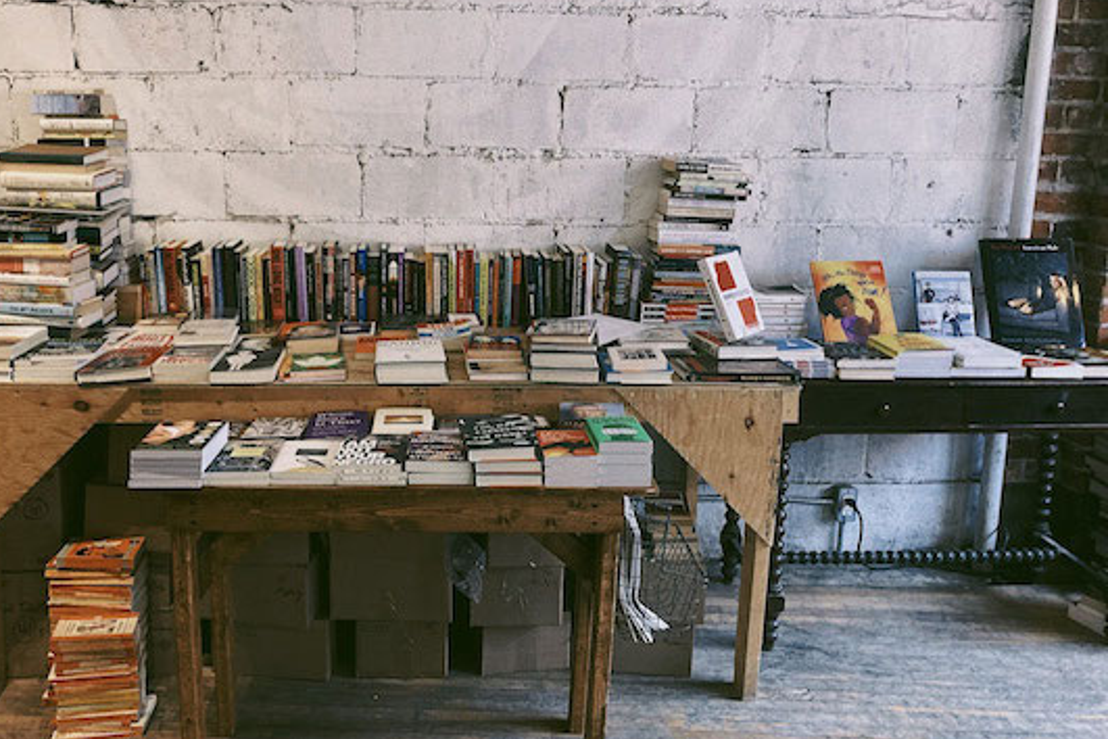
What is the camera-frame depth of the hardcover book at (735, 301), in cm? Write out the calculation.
Edge pixels: (717, 253), (748, 339)
Real span across the line of sight ≈ 26.0 cm
Span in pixels = √((748 − 717)² + (339 − 253)²) = 91 px
Focal length ≈ 1060 px
Distance from the camera = focal length × real span / span in pixels = 1060 × 26.0 / 91 = 302.9 cm
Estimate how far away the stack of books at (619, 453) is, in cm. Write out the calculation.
Edge pixels: (625, 415), (625, 491)
Real span across the line of sight ≈ 17.3 cm
Span in pixels = 491 − 415 = 76 px
Distance from the camera = focal length × real span / span in pixels = 1060 × 17.3 / 76 = 241.3 cm
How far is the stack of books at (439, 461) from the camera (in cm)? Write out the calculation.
Edge pixels: (404, 464), (471, 464)
Real span across the line of sight ≈ 15.3 cm
Span in pixels = 471 − 404 = 67 px
Distance from the camera = focal length × real span / span in pixels = 1060 × 15.3 / 67 = 242.1 cm
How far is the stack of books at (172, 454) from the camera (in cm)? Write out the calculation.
Edge pixels: (129, 454), (219, 454)
Real span across the line of sight ≈ 20.1 cm
Span in pixels = 219 − 129 = 90 px
Distance from the camera = focal length × real span / span in pixels = 1060 × 20.1 / 90 = 236.7 cm
